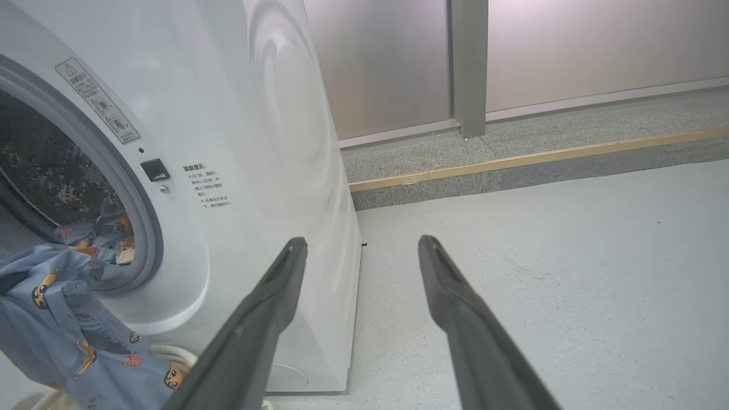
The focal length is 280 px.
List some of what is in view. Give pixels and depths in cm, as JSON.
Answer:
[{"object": "warning label", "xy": [97, 99], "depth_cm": 24.9}, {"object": "kerb", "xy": [512, 163], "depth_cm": 92.7}]

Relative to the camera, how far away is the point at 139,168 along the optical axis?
0.941 feet

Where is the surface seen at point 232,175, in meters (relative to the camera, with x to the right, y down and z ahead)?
(-0.124, -0.026, 0.266)

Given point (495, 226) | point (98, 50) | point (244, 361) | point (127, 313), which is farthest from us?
point (495, 226)

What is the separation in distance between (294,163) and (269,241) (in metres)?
0.132

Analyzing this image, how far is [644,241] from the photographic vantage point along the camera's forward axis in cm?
65.2

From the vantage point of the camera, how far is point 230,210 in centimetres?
28.5

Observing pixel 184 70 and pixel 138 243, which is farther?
pixel 138 243

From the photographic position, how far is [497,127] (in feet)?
3.790

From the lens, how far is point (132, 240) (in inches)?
18.02

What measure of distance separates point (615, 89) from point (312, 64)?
122.8cm

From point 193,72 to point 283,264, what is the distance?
211 millimetres

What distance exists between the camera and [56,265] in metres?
0.315

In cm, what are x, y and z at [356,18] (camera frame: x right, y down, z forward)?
(-2.4, -66.2, 99.5)

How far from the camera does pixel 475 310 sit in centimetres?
7.5

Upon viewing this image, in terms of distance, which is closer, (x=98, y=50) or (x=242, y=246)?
(x=98, y=50)

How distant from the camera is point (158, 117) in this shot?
23.9 cm

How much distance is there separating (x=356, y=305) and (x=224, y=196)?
484mm
